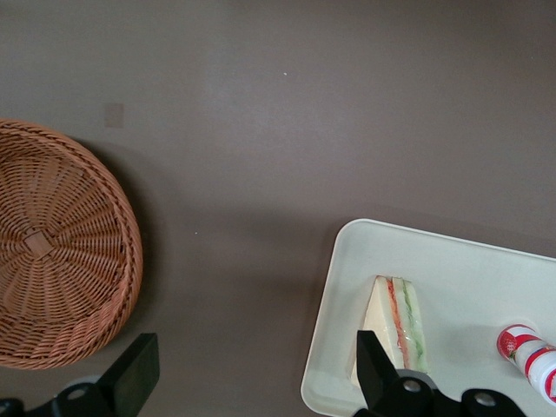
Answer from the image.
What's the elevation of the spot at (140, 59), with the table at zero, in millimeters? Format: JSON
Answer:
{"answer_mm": 0}
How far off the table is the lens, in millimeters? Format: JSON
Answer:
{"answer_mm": 414}
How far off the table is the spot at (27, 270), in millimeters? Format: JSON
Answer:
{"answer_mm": 15}
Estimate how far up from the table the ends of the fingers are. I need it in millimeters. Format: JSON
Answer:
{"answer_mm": 259}
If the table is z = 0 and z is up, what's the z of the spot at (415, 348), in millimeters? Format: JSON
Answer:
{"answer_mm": 65}
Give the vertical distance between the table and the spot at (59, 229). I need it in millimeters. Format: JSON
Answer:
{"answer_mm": 15}
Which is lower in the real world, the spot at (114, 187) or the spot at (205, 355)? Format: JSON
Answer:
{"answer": "spot at (205, 355)"}
